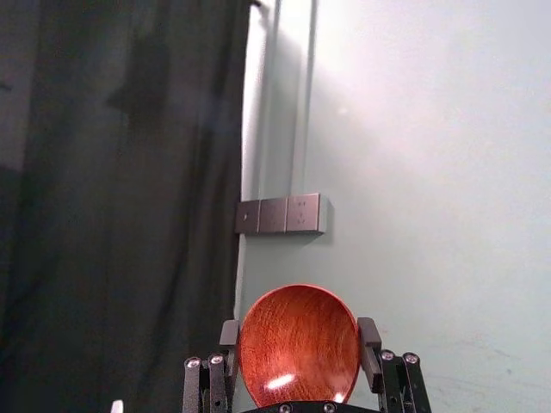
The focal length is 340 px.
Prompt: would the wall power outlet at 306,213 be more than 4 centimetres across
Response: Yes.

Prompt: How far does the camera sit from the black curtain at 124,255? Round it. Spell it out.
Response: Seventy-nine centimetres.

